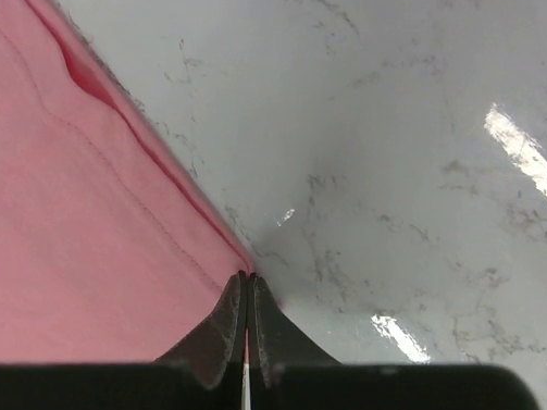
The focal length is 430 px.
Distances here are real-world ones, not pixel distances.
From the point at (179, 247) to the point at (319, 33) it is 8.7 centimeters.
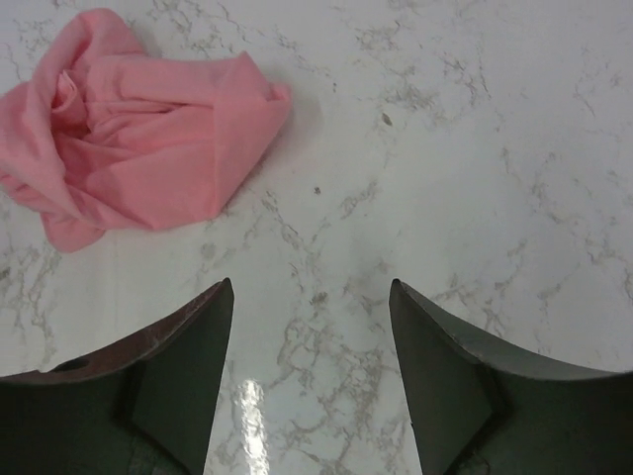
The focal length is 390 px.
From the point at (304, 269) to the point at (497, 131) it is 17.7 centimeters.
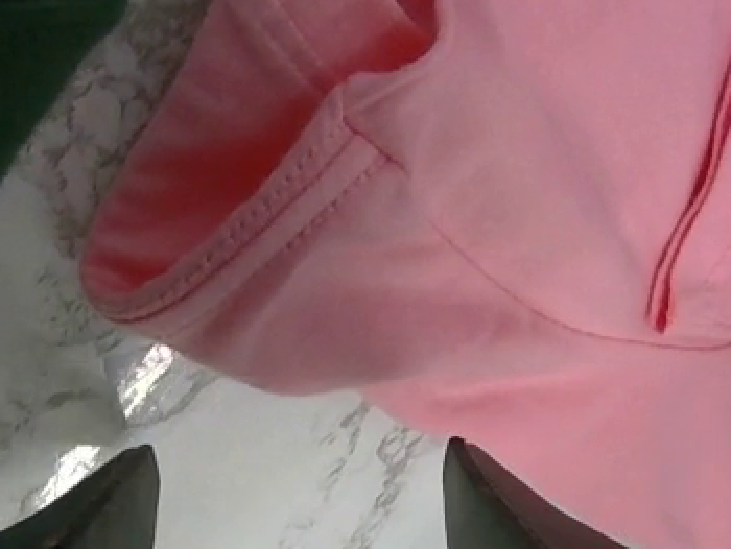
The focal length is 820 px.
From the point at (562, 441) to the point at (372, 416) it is 6.5 centimeters.
